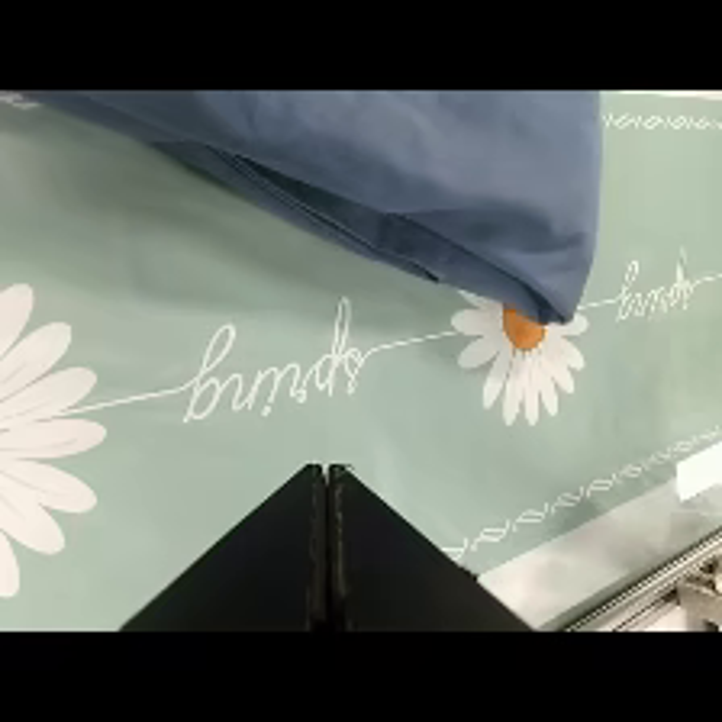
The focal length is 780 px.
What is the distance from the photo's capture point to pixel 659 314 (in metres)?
0.534

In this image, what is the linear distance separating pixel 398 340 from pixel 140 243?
139 mm

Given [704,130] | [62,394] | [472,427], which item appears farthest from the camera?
[704,130]

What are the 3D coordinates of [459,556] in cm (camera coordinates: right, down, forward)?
(6.5, 9.7, 40.9)

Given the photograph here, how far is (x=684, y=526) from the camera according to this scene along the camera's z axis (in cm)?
55.1

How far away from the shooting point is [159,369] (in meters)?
0.305

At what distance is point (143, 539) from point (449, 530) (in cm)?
17.0

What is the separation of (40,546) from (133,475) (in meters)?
0.042

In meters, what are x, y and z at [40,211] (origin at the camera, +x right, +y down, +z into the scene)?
(-0.106, -0.058, 0.278)

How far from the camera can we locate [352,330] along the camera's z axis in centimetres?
36.6

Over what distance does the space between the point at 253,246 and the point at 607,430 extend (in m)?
0.279

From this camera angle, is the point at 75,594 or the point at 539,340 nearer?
the point at 75,594

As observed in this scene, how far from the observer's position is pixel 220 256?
0.323 meters

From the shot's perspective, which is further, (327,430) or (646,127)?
(646,127)

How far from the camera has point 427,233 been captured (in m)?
0.382

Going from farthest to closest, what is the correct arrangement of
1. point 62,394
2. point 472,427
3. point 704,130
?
1. point 704,130
2. point 472,427
3. point 62,394

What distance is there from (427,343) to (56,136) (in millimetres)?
200

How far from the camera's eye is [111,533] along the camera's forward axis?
0.292 meters

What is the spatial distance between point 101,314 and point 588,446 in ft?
1.038

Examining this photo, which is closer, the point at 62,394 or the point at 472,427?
the point at 62,394

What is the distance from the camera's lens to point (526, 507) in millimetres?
444

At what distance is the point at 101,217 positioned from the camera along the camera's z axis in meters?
0.292

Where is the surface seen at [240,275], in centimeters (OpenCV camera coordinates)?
(-4.1, -4.2, 32.8)
